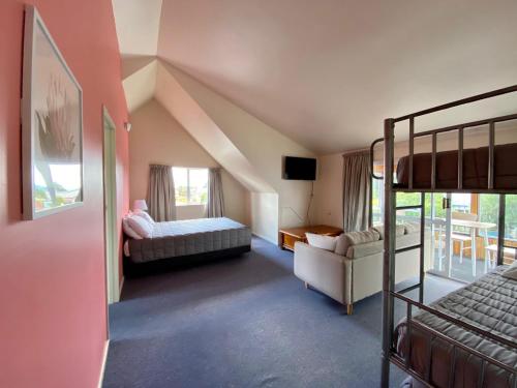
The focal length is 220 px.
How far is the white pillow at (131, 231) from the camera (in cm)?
313.9
